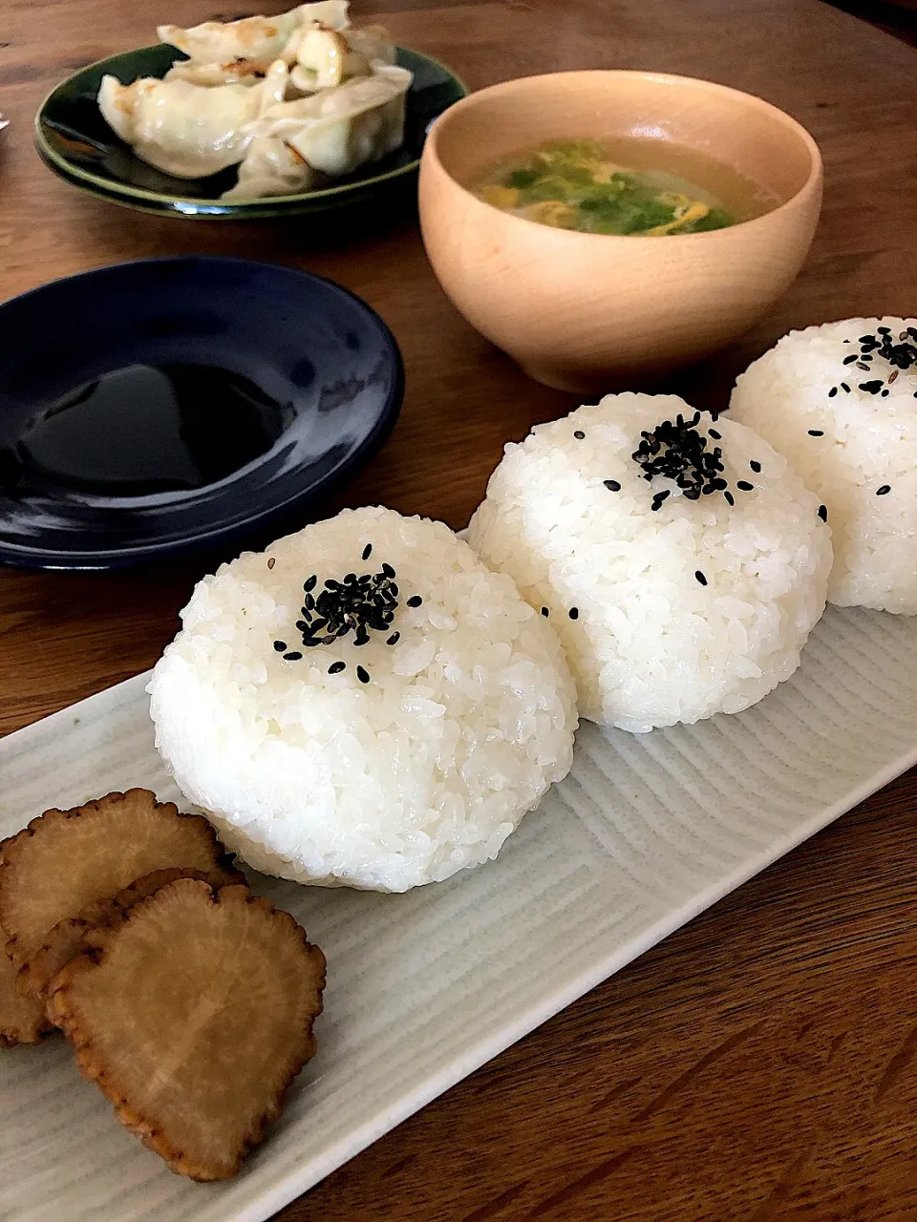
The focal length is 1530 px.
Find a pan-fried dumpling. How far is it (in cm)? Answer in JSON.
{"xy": [190, 118], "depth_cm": 51.9}
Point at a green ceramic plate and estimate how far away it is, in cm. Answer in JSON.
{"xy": [197, 197], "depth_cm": 51.2}
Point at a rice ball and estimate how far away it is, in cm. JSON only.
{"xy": [362, 703], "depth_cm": 32.9}
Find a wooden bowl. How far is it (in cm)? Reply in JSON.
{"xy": [596, 273], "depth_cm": 39.9}
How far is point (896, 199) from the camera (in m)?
0.535
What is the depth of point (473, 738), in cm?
33.3
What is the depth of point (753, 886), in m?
0.345
